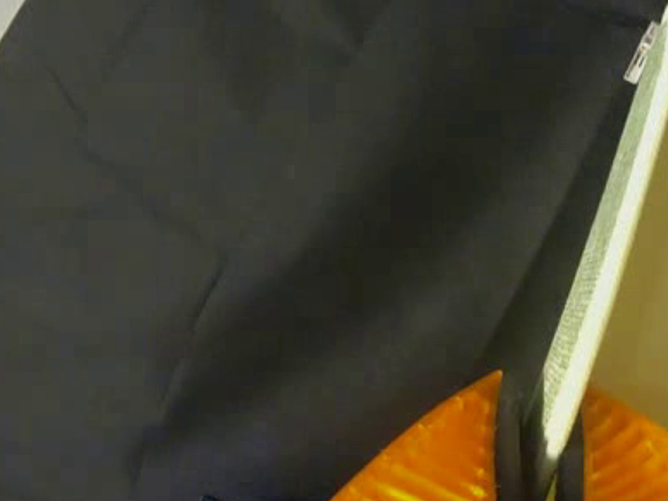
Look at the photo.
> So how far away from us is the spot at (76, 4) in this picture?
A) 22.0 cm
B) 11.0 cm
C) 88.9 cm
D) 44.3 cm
C
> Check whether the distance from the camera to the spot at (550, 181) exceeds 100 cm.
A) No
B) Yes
A
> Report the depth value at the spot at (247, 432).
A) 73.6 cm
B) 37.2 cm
A
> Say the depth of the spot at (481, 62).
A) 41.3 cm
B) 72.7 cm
B
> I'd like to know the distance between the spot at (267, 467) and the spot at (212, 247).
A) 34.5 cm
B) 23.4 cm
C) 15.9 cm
A
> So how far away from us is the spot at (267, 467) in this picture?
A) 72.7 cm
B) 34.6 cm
A
